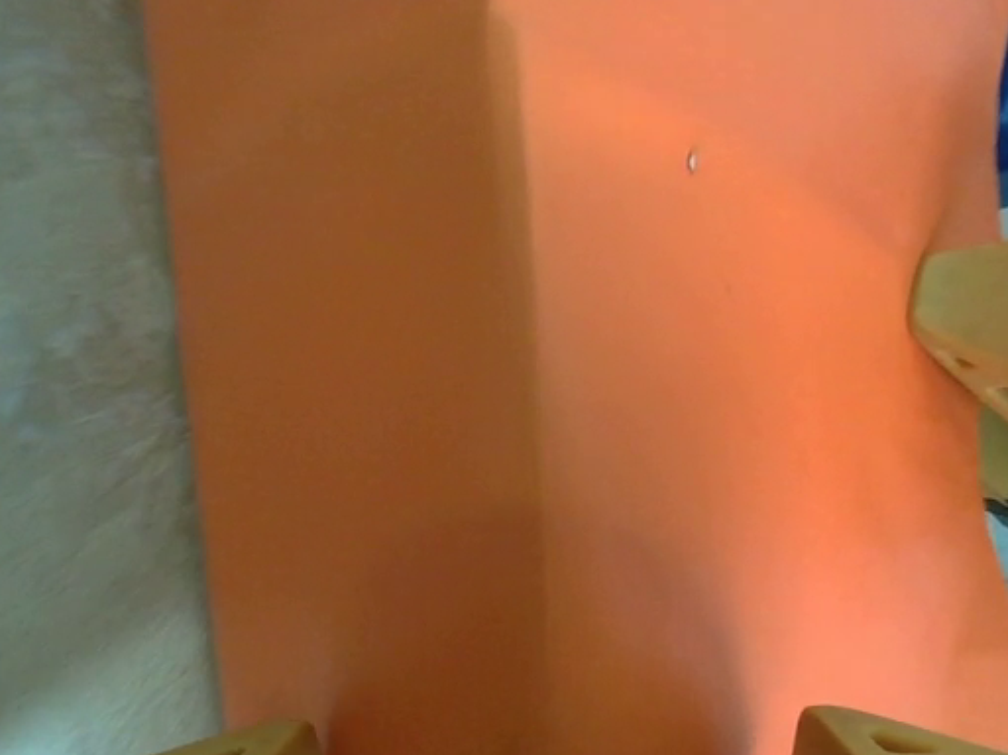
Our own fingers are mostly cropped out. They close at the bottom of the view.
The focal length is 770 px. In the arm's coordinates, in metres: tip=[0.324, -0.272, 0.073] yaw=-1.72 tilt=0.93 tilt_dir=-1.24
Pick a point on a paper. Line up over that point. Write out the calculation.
Paper: pixel (671, 394)
Spot straight below the gripper: (550, 744)
Offset right in the picture ≈ 0.013 m
Offset up in the picture ≈ 0.043 m
Picture right, in the arm's axes = (cos(yaw), sin(yaw)) = (cos(-1.72), sin(-1.72)) = (-0.149, -0.989)
Picture up, in the arm's axes = (-sin(yaw), cos(yaw)) = (0.989, -0.149)
Move = offset right × picture right + offset up × picture up = 0.013 × (-0.149, -0.989) + 0.043 × (0.989, -0.149) = (0.041, -0.019) m
New position = tip + move = (0.324, -0.272) + (0.041, -0.019) = (0.365, -0.291) m
Distance to move = √(0.041² + (-0.019)²) = 0.045 m
Lined up already (within 0.02 m)? 0.045 ≥ 0.02, so no
